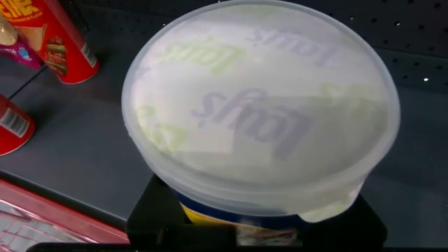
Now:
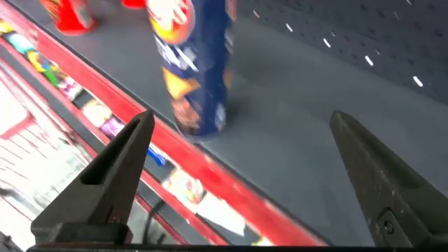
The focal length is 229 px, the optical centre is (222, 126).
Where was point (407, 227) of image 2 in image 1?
on the gripper
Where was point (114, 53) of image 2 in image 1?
[91, 175]
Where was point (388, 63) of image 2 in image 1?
[417, 80]
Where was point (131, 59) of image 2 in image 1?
[118, 177]
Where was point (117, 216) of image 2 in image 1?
on the gripper
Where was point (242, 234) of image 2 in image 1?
out of view
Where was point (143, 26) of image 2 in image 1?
[112, 115]
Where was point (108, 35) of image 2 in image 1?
[71, 145]
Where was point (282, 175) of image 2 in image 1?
out of view
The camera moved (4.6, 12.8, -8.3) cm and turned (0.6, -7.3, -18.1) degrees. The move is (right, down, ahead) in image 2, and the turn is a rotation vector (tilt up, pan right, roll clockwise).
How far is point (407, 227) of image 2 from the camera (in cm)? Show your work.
Match in image 1: it moves with the camera, so can't triangulate
Estimated depth ≈ 7.0 cm
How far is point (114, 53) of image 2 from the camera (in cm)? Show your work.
Match in image 1: (91, 175)
Lens distortion: small
Corrected for the turn = (91, 175) rotated by (-0.6, 7.3, 18.1) degrees = (118, 138)
Shift in y = 138 − 53 = 85 px
Pixels from centre = 138 − 126 = 12 px
Depth = (focal length × move down − pixels from centre × move ahead) ÷ shift = (229 × 12.8 − 12 × (-8.3)) ÷ 85 = (2931.2 − (-99.6)) ÷ 85 = 3030.8 ÷ 85 = 35.7 cm
